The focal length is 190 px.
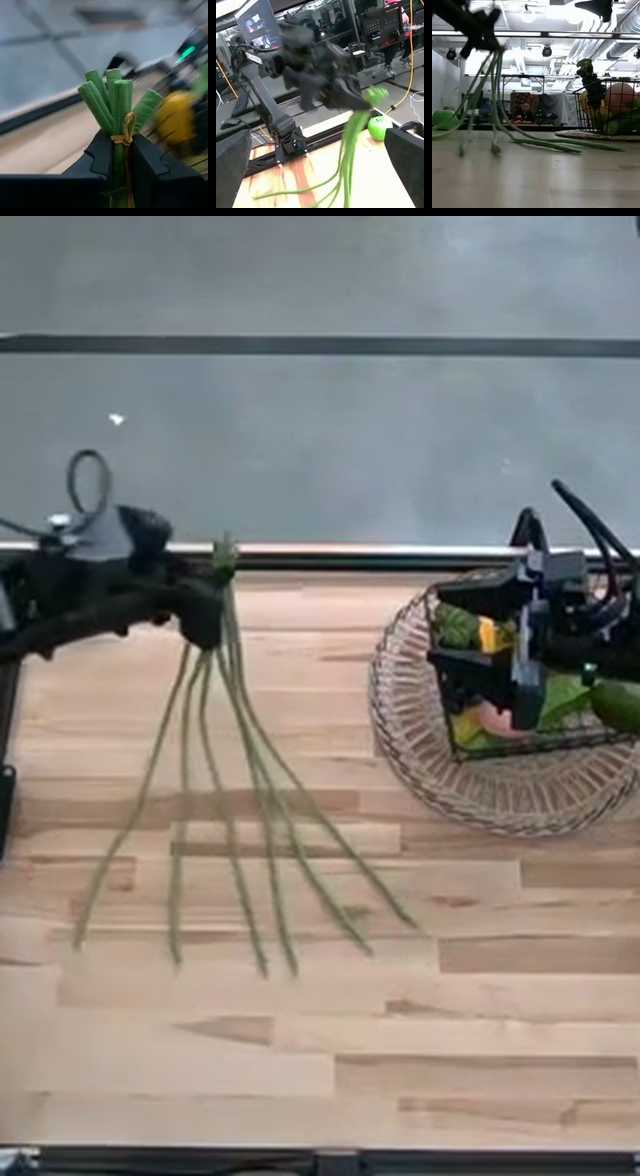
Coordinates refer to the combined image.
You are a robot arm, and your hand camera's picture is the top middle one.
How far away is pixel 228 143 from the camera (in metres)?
0.080

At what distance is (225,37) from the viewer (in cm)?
315.8

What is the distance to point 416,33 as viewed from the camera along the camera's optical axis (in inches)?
95.86

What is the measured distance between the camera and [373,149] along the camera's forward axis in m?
0.628

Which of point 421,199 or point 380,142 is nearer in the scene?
point 421,199

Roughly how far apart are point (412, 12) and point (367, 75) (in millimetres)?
1424

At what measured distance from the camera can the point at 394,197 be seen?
45.9 centimetres

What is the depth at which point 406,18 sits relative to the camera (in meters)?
2.429

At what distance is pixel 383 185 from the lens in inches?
19.55

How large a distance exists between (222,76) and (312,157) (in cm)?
328.2

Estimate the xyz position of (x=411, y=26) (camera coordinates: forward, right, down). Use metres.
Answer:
(2.443, 1.137, -0.972)

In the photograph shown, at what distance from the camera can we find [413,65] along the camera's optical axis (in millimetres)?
3514

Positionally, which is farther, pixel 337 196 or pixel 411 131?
pixel 411 131

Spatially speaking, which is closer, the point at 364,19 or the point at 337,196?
the point at 337,196

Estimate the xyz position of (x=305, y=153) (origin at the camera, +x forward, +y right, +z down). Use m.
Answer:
(0.693, -0.054, 0.186)

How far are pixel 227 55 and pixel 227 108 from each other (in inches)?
94.35

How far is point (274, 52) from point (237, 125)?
64.3cm
